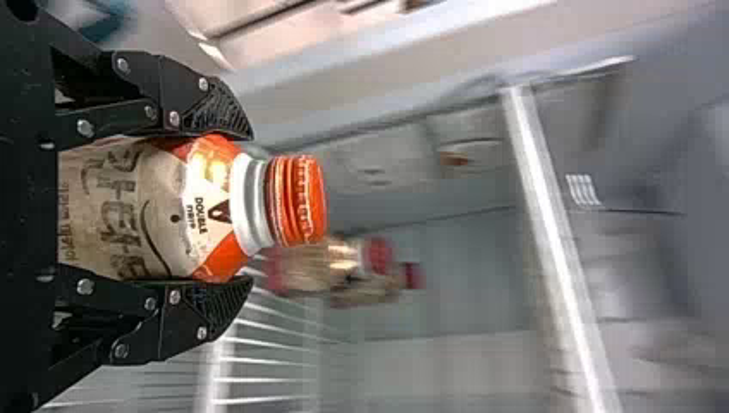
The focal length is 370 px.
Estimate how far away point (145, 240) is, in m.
0.14
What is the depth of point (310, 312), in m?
0.48
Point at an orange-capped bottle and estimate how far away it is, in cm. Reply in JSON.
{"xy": [176, 205], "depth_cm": 13.6}
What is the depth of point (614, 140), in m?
0.45
